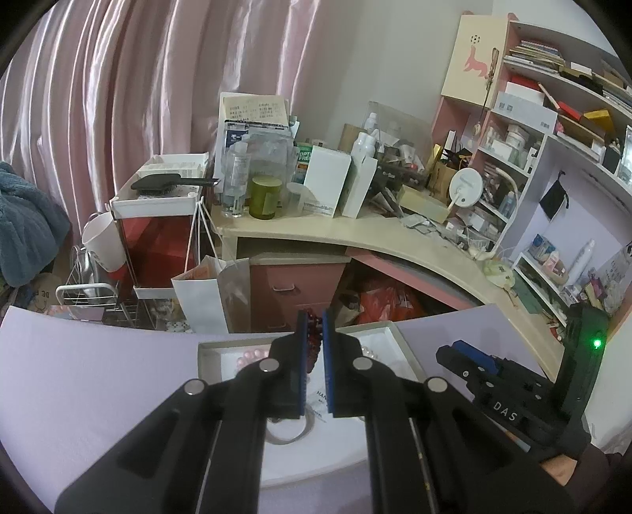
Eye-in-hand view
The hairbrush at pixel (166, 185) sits 46.0 cm from the camera.
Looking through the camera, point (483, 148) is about 73.8 cm away.
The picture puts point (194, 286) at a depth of 49.4 cm.
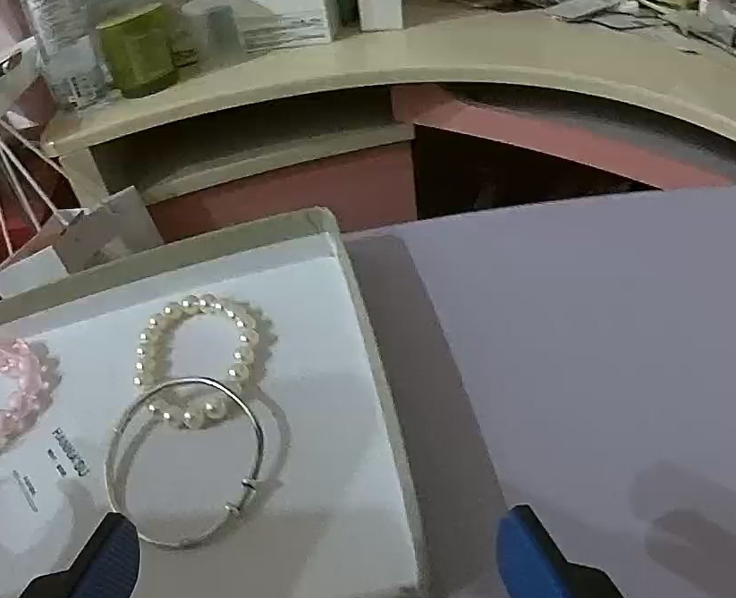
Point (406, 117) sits 59.8 cm from the camera.
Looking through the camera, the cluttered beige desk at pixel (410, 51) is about 54.4 cm away.
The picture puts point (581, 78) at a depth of 46.9 cm.
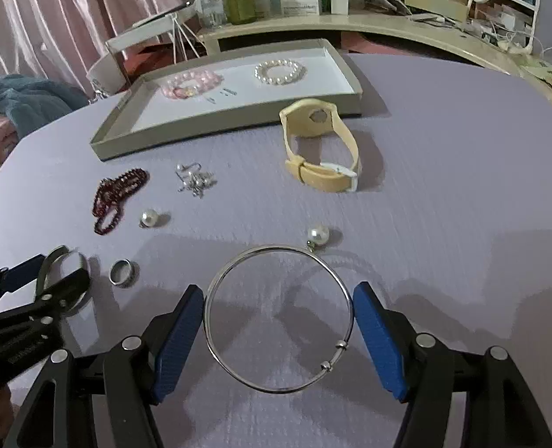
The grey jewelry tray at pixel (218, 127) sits 24.4 cm from the camera.
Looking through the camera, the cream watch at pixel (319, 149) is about 22.1 cm away.
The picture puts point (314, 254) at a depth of 16.5 cm.
